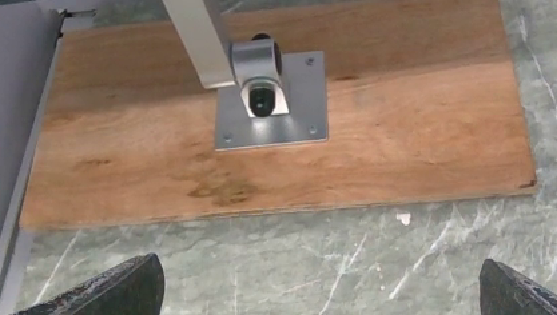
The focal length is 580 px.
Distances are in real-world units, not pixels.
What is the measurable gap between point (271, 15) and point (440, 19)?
0.166m

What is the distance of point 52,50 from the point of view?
658 millimetres

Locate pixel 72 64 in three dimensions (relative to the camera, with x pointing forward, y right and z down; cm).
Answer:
(60.9, -20.3, -9.1)

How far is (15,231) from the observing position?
55.3 cm

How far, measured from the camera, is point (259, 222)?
490mm

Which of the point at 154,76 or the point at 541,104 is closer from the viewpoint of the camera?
the point at 541,104

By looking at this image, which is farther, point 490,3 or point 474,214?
point 490,3

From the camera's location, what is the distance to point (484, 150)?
469mm

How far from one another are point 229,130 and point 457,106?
20.2 centimetres

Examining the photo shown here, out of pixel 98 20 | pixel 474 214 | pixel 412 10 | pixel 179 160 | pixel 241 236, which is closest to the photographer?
pixel 474 214

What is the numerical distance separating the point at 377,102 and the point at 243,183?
13.8 cm

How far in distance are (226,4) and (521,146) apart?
341 mm

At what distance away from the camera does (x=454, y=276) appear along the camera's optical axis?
0.431 metres

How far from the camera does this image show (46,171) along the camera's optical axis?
1.785 ft

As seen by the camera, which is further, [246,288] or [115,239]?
[115,239]

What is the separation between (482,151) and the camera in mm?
468

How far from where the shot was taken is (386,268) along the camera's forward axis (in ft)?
1.462

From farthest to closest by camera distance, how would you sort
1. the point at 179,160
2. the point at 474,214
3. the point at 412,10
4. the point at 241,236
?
1. the point at 412,10
2. the point at 179,160
3. the point at 241,236
4. the point at 474,214

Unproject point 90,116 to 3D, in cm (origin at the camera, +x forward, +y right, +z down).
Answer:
(56.7, -17.4, -3.7)

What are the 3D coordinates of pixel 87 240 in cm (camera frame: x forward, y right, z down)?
(51.3, -16.3, 7.3)

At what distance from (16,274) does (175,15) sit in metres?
0.267

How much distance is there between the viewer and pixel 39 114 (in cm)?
61.9
